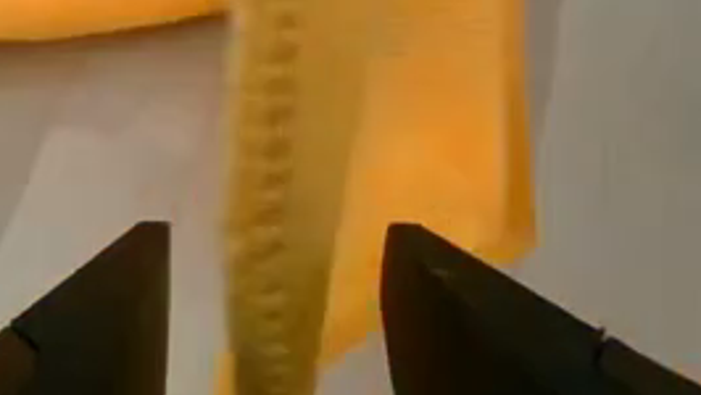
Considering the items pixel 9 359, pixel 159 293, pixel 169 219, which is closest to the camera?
pixel 9 359

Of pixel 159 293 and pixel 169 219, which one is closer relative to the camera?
pixel 159 293

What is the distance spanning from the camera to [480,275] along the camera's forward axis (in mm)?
93

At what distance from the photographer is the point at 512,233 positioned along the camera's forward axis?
239 millimetres

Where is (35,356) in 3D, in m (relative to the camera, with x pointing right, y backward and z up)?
(-0.025, -0.067, -0.013)

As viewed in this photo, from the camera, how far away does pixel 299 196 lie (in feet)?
0.323

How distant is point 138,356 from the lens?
0.078 metres

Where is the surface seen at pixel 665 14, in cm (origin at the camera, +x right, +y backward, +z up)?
(9.4, -27.5, 5.6)

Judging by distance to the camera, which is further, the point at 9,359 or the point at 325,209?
the point at 325,209

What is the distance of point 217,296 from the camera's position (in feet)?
0.768

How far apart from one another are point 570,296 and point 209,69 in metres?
0.121

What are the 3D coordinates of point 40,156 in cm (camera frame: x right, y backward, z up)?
(-9.2, -24.4, 1.2)

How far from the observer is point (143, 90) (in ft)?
0.834

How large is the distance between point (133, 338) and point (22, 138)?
0.626 ft

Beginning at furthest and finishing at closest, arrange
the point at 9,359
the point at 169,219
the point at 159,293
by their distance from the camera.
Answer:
the point at 169,219, the point at 159,293, the point at 9,359

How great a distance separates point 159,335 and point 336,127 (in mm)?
31

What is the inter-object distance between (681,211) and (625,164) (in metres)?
0.019

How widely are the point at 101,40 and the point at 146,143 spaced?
40 mm

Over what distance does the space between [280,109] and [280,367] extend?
0.102 feet

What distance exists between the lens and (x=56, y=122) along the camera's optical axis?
24.8 cm

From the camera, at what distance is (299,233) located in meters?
0.100

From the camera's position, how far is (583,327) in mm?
82

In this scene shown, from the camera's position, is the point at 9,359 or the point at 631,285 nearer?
the point at 9,359
